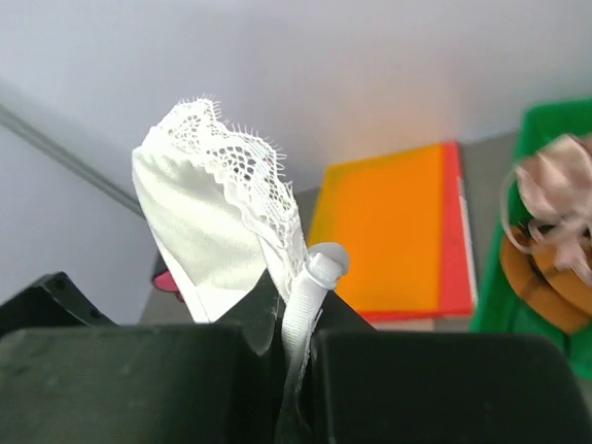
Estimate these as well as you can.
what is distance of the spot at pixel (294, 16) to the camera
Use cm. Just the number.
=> 57.1
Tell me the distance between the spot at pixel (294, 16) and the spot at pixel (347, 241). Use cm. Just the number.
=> 36.0
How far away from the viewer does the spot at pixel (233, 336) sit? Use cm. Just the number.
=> 4.1
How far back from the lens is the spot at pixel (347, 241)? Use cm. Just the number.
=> 68.7
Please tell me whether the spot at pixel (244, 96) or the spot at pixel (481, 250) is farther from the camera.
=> spot at pixel (244, 96)
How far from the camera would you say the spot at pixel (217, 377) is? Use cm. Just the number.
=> 3.6
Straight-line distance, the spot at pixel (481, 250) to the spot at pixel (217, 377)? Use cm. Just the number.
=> 60.1
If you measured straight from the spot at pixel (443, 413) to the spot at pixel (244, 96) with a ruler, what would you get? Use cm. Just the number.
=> 73.6
